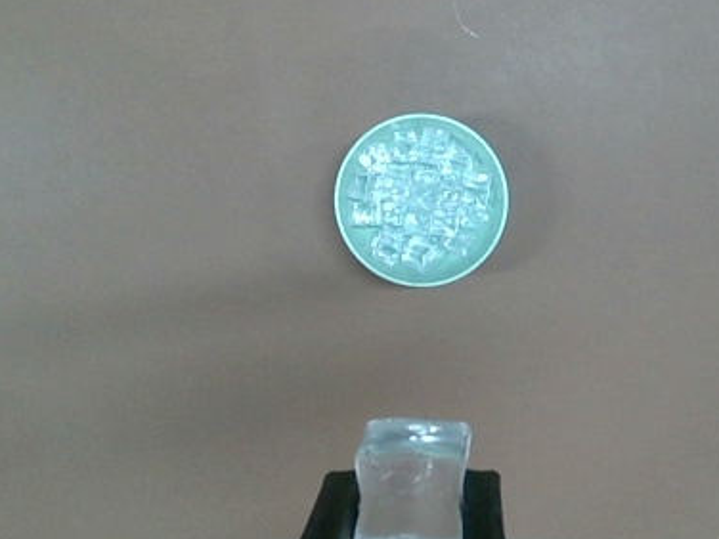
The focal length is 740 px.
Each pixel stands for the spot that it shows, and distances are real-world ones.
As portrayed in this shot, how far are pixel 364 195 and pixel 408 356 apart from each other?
15.0 cm

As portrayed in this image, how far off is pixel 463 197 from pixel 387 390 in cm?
18.8

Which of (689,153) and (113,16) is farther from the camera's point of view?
(113,16)

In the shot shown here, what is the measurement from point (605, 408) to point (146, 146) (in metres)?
0.453

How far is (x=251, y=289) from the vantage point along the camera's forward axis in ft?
2.150

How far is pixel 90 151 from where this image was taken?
0.653 metres

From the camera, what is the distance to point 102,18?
0.633m

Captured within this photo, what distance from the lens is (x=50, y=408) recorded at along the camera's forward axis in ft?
2.289

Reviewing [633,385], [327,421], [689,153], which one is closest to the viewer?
[689,153]

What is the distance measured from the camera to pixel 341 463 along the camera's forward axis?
2.203ft

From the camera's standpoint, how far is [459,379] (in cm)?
64.5

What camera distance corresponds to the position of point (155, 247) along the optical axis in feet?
2.166

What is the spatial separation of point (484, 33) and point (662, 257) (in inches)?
9.46

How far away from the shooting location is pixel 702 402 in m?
0.620

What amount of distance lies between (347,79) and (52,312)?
1.072 ft

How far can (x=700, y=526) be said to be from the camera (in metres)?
0.639

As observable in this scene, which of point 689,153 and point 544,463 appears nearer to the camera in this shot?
point 689,153

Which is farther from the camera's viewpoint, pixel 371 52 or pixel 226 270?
pixel 226 270

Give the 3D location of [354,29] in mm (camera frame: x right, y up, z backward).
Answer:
(-3, 197, -606)

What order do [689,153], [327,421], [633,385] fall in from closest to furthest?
[689,153], [633,385], [327,421]

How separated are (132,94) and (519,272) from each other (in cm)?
35.6

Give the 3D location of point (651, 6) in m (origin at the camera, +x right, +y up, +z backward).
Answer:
(0.237, 0.214, -0.570)

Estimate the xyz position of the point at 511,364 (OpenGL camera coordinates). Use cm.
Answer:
(13.3, -8.2, -63.6)
